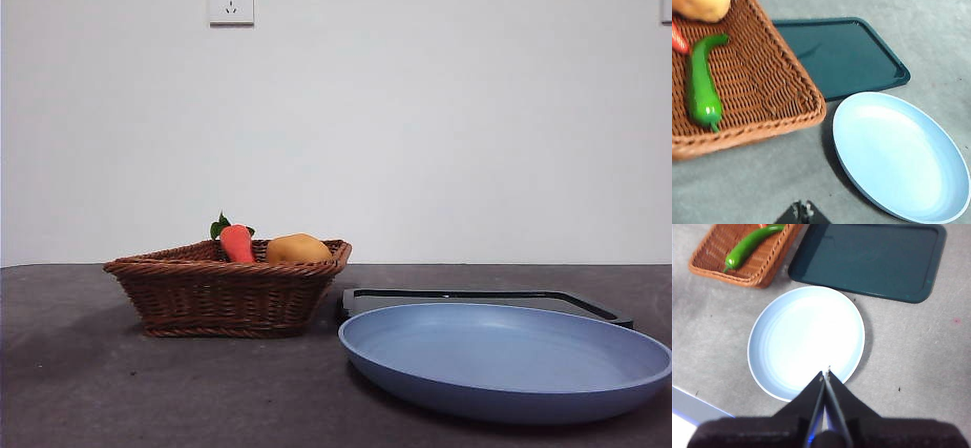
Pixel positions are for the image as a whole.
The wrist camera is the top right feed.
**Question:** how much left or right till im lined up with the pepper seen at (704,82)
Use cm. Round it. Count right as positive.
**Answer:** -10

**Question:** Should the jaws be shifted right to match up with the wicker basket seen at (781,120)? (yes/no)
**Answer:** No

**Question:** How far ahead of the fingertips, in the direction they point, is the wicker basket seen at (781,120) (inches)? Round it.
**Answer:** 9

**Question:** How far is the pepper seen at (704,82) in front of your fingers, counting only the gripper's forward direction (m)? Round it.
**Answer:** 0.25

